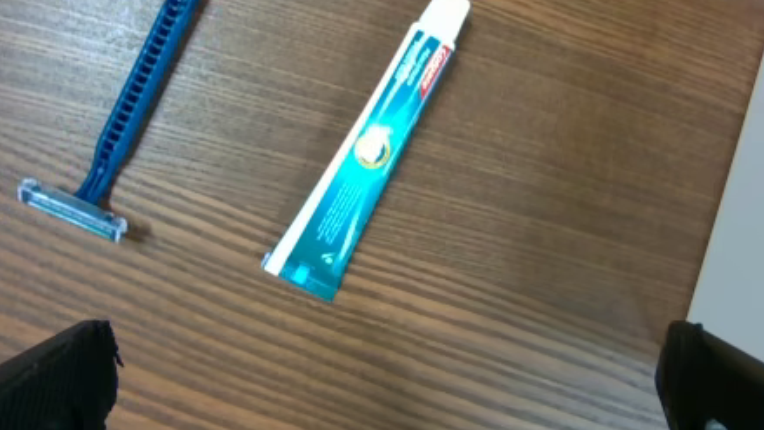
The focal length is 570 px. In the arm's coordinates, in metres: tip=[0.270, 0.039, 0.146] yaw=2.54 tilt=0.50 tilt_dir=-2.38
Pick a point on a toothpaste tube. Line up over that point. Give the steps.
Toothpaste tube: pixel (310, 255)
Going straight down, the gripper lands at: (349, 238)
Gap right in the image ≈ -0.017 m
Gap up in the image ≈ -0.007 m
Image right, in the arm's axes = (cos(yaw), sin(yaw)) = (cos(2.54), sin(2.54)) = (-0.824, 0.566)
Image up, in the arm's axes = (-sin(yaw), cos(yaw)) = (-0.566, -0.824)
Move = gap right · image right + gap up · image up = -0.017 · (-0.824, 0.566) + (-0.007) · (-0.566, -0.824) = (0.018, -0.004) m
Goal = tip + move = (0.270, 0.039) + (0.018, -0.004) = (0.288, 0.035) m
Distance to move = √(0.018² + (-0.004)²) = 0.018 m
Lined up before moving (within 0.02 m)? 0.018 < 0.02, so yes
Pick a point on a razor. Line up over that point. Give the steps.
Razor: pixel (73, 208)
Going straight down, the gripper lands at: (349, 238)
Gap right in the image ≈ -0.111 m
Gap up in the image ≈ 0.013 m
Image right, in the arm's axes = (cos(yaw), sin(yaw)) = (cos(2.54), sin(2.54)) = (-0.824, 0.566)
Image up, in the arm's axes = (-sin(yaw), cos(yaw)) = (-0.566, -0.824)
Move = gap right · image right + gap up · image up = -0.111 · (-0.824, 0.566) + 0.013 · (-0.566, -0.824) = (0.084, -0.074) m
Goal = tip + move = (0.270, 0.039) + (0.084, -0.074) = (0.354, -0.035) m
Distance to move = √(0.084² + (-0.074)²) = 0.112 m
Lined up before moving (within 0.02 m)? 0.112 ≥ 0.02, so no
